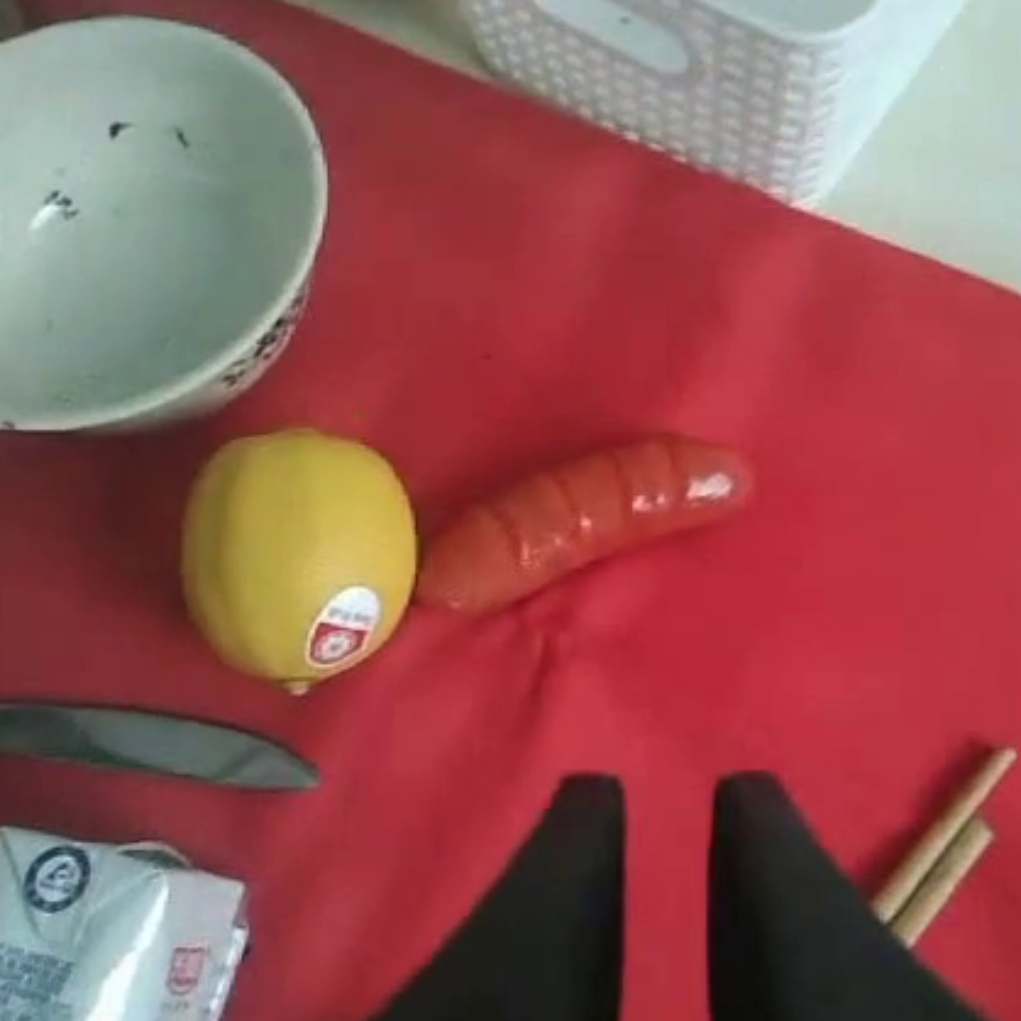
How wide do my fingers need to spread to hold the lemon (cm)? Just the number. 5.5
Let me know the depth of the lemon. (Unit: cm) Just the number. 28.3
